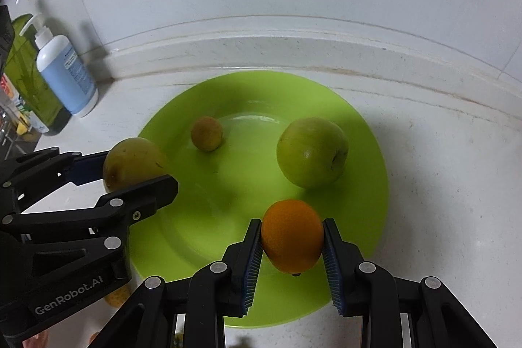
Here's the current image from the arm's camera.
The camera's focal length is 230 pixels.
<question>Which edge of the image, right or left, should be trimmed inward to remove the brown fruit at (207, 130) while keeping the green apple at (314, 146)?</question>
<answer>left</answer>
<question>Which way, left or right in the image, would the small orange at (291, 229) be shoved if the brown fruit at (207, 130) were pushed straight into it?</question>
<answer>right</answer>
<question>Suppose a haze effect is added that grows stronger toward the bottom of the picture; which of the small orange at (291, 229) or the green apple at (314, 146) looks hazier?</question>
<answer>the small orange</answer>
